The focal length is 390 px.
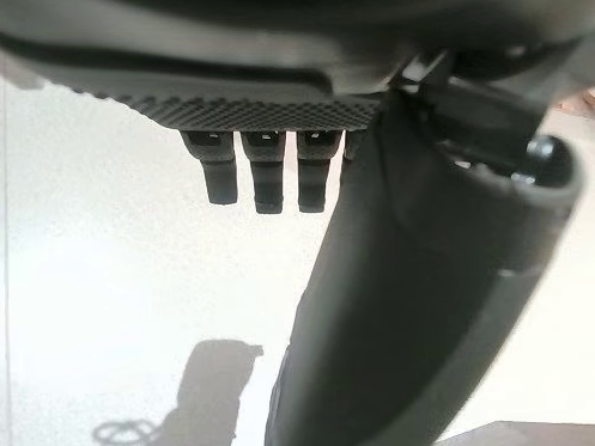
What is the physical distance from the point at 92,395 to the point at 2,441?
0.102 metres

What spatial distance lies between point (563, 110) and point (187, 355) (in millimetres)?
1595

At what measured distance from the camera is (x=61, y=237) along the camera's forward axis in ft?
2.060

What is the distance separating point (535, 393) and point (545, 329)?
0.161 m

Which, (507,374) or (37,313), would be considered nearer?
(37,313)

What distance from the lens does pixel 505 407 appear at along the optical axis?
77.8cm

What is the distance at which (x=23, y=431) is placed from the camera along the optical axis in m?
0.484

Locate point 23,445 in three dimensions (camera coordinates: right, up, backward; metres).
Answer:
(-0.331, -0.269, -0.478)

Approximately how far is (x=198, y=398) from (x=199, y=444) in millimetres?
56

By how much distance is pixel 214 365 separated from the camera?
0.584 metres

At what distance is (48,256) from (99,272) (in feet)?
0.262

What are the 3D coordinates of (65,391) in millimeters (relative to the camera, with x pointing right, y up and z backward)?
(-303, -220, -516)

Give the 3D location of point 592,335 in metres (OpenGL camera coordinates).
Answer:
(0.692, -0.265, -0.905)

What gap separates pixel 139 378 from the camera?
1.793ft

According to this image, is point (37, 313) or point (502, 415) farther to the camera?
point (502, 415)

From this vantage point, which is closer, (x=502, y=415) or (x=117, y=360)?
(x=117, y=360)

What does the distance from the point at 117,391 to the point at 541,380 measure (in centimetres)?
81.9

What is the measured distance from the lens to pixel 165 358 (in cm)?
57.0

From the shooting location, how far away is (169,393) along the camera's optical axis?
549 mm

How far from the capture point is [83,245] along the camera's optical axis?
62.9 centimetres

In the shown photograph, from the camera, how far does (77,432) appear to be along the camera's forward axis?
498mm
